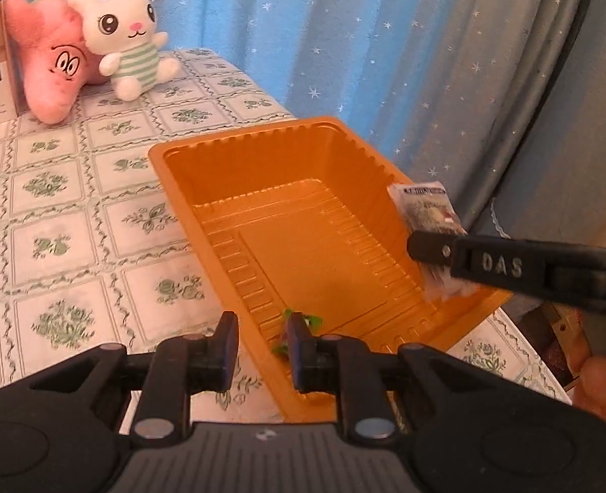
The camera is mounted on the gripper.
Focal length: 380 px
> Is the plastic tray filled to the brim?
No, it's mostly empty
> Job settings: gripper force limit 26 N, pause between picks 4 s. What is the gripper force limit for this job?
26 N
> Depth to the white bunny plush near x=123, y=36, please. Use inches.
16.4
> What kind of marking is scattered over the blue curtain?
Small white stars
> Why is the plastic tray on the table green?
It isn't green; it's orange
